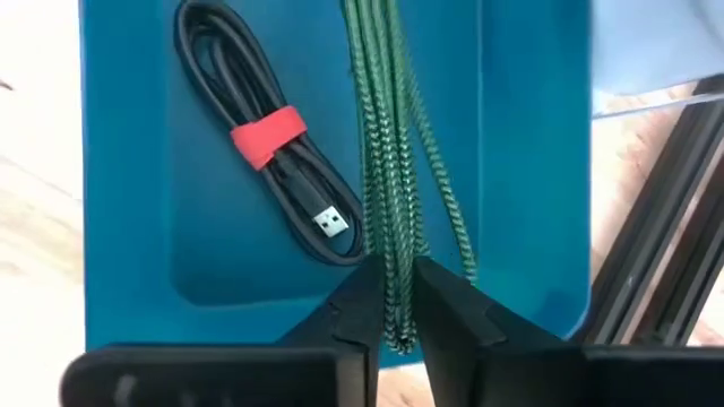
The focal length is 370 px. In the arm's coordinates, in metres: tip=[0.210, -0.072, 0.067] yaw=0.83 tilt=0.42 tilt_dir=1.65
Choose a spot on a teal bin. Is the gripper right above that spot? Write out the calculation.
Teal bin: at (125, 170)
Where the gripper would land: (342, 237)
Gap right in the image ≈ -0.083 m
Gap up in the image ≈ 0.030 m
Image right, in the arm's axes = (cos(yaw), sin(yaw)) = (cos(0.83), sin(0.83)) = (0.675, 0.738)
Image up, in the arm's axes = (-sin(yaw), cos(yaw)) = (-0.738, 0.675)
Move = gap right × image right + gap up × image up = -0.083 × (0.675, 0.738) + 0.030 × (-0.738, 0.675) = (-0.078, -0.041) m
Target = tip + move = (0.210, -0.072) + (-0.078, -0.041) = (0.132, -0.113) m
Length of the move = √((-0.078)² + (-0.041)²) = 0.088 m
Lined up (within 0.02 m)? 0.088 ≥ 0.02, so no
